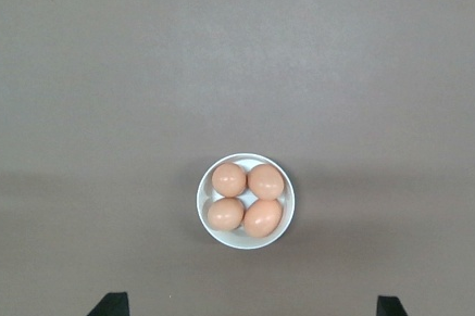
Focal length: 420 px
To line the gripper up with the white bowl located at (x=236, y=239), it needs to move 0.046 m to the left.
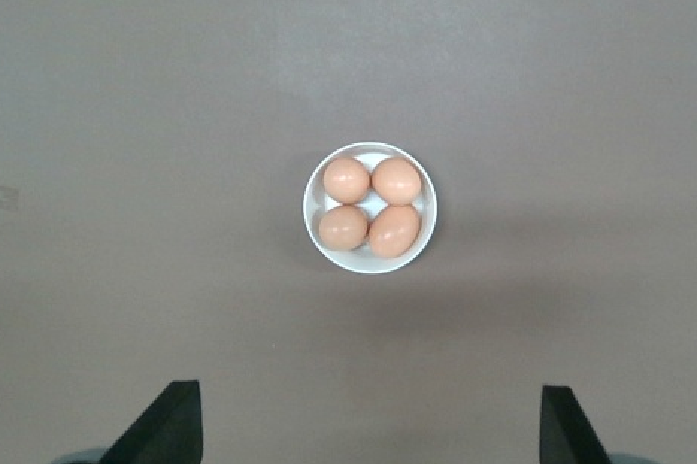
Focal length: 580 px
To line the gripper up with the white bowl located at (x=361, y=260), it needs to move 0.034 m to the left.
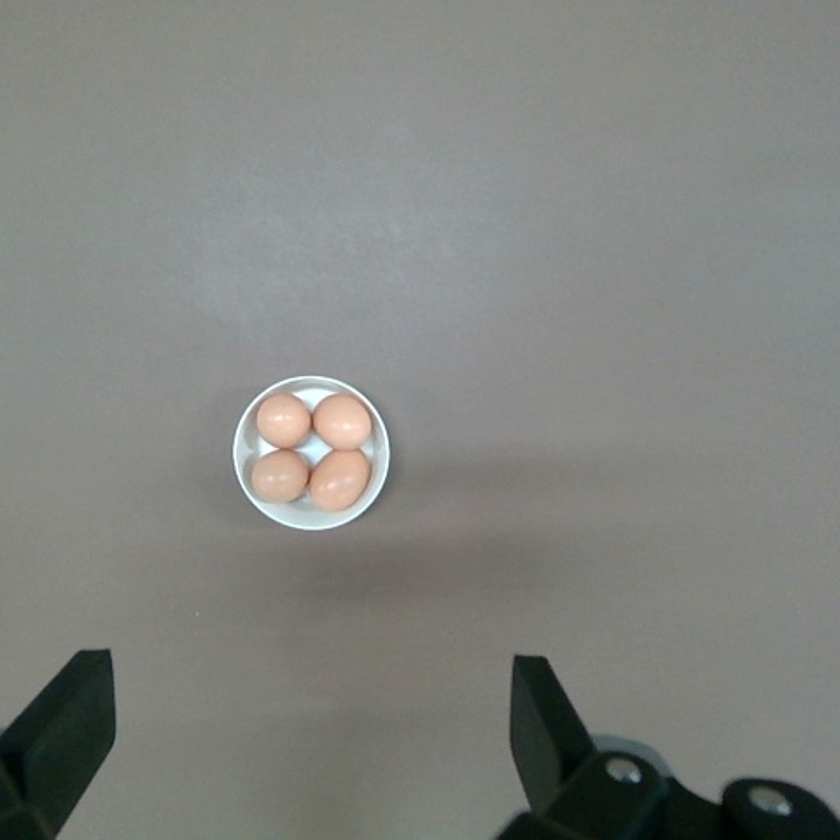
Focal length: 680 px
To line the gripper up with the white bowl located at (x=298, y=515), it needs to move 0.037 m to the left.
